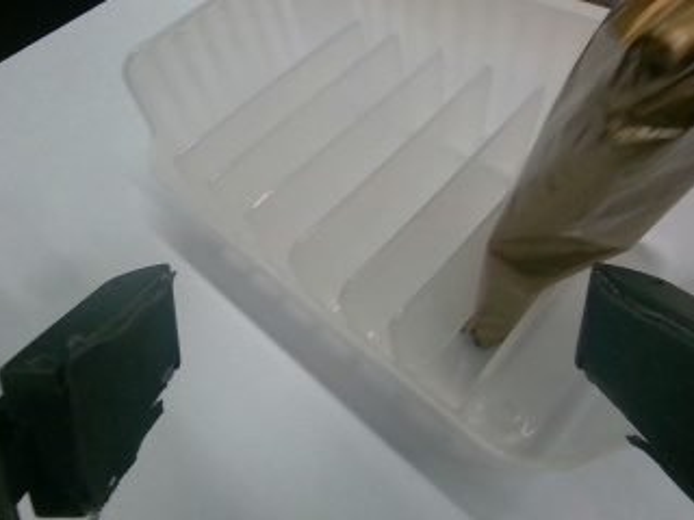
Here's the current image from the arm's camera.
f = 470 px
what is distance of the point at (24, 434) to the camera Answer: 5.9 cm.
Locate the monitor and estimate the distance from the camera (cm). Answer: No monitor visible.
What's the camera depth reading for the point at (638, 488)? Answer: 17.1 cm.
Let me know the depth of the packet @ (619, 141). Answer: 8.7 cm.
